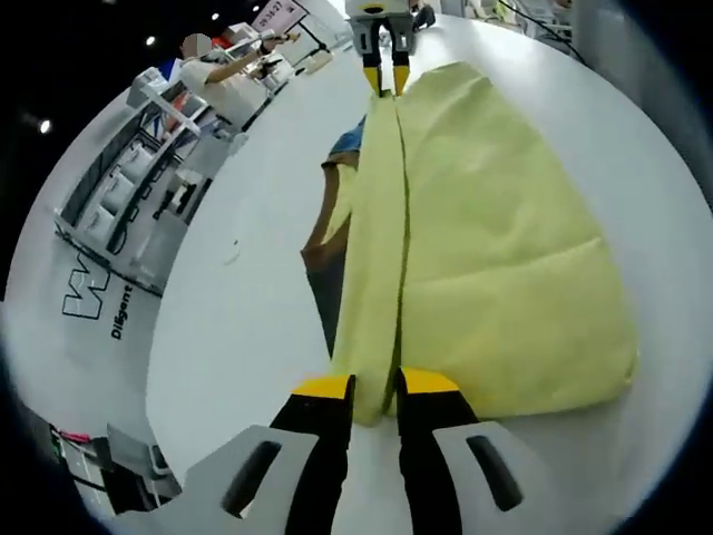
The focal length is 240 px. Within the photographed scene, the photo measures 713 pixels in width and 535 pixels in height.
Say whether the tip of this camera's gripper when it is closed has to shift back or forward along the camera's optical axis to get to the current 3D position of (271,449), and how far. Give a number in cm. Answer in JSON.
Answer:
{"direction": "back", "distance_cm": 7.2}

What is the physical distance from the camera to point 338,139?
0.923 ft

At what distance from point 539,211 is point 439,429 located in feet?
0.43

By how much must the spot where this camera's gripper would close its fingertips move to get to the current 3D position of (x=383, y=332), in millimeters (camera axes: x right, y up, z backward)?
(15, 12, -10)

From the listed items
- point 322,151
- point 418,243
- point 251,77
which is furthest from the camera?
point 251,77

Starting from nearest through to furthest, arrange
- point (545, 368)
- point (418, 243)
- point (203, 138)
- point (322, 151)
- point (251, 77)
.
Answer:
point (545, 368)
point (418, 243)
point (322, 151)
point (251, 77)
point (203, 138)

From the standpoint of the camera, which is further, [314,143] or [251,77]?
[251,77]

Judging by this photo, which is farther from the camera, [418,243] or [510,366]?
[418,243]

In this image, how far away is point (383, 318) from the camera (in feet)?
0.46

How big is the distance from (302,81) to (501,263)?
1.28 meters

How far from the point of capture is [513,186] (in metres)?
0.13

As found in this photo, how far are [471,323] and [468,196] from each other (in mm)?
85

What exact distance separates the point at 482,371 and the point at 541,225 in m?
0.09

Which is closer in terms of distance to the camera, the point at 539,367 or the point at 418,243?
the point at 539,367

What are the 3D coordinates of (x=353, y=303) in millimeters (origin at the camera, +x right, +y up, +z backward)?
(-6, -24, -154)

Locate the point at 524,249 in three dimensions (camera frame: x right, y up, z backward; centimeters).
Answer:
(9.3, 1.0, -11.3)

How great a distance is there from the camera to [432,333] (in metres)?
0.12

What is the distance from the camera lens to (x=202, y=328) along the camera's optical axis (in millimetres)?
298

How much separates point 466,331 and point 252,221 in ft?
1.09

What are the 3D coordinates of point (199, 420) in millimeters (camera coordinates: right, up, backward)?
(-223, -212, -215)

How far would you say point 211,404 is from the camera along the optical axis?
8.42 inches

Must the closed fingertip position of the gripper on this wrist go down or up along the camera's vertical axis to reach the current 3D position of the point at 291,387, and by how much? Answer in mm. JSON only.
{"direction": "down", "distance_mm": 44}

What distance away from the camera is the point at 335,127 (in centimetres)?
32.6

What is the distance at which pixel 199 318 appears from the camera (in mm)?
318

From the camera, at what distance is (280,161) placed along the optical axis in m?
0.39

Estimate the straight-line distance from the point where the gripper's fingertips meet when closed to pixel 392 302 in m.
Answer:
0.04

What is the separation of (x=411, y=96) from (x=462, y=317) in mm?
264
